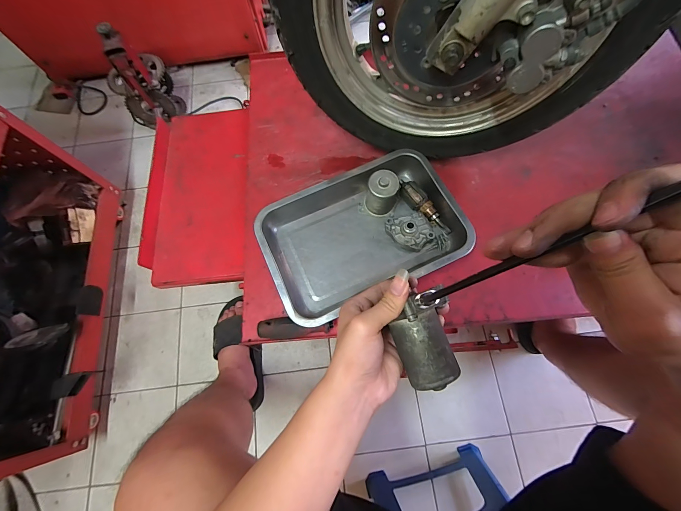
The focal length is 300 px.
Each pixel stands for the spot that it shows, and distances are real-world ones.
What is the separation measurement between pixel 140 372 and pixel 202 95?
3.003ft

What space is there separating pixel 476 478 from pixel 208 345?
679 millimetres

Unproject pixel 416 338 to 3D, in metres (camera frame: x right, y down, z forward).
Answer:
(0.071, 0.078, 0.278)

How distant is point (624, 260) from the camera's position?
15.9 cm

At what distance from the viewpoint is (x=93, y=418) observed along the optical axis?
74.4 cm

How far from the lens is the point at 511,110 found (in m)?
0.430

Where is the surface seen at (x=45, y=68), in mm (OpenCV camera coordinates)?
(-994, -629, 1005)

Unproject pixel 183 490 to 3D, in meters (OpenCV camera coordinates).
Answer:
(-0.139, 0.208, 0.264)

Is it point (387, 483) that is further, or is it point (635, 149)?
point (387, 483)

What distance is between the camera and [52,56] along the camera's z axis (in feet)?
3.227

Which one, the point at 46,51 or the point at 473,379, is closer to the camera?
the point at 473,379

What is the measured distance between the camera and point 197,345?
0.798 metres

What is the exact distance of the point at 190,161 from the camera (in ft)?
1.901

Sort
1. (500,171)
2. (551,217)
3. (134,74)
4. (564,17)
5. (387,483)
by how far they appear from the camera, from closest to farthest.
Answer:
1. (551,217)
2. (564,17)
3. (500,171)
4. (387,483)
5. (134,74)

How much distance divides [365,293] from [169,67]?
119.1 cm

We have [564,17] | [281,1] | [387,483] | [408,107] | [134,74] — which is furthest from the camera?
[134,74]

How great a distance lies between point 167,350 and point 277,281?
1.830 feet

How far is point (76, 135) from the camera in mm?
1014

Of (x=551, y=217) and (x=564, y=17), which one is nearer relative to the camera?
(x=551, y=217)

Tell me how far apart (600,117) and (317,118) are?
1.781 ft

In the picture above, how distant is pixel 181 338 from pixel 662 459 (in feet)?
2.988

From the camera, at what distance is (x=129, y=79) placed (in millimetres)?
803

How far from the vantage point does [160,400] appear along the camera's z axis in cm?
76.6
